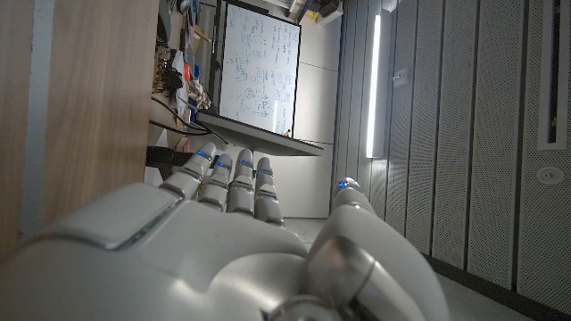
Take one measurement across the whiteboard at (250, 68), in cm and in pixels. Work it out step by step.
True size: about 76.1 cm
Edge pixels: (222, 66), (297, 72)
Size in pixels = sqrt((297 - 222)^2 + (72 - 66)^2) = 75 px
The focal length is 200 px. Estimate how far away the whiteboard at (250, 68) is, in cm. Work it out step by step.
Distance from the camera = focal length * true size / size in pixels = 200 * 76.1 / 75 = 202.9 cm
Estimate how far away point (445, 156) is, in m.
1.29
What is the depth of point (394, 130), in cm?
166.4
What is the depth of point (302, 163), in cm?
237.7
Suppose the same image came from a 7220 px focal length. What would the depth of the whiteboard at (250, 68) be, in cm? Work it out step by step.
Distance from the camera = focal length * true size / size in pixels = 7220 * 76.1 / 75 = 7325.9 cm
